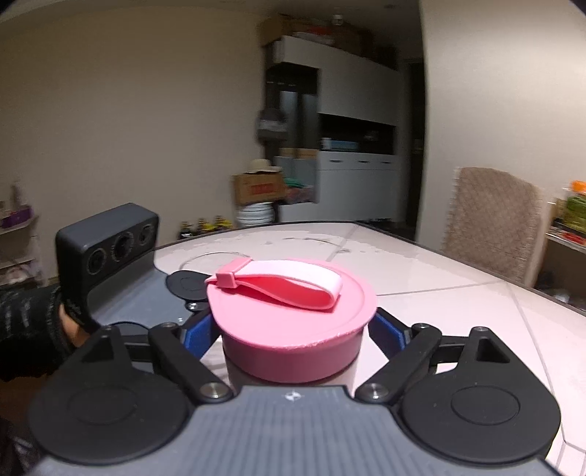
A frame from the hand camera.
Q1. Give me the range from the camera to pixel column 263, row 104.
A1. approximately 2.27 meters

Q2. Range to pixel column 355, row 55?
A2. approximately 2.19 meters

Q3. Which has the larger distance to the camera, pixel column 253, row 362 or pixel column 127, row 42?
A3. pixel column 127, row 42

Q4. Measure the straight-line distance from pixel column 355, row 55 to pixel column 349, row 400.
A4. approximately 2.94 meters

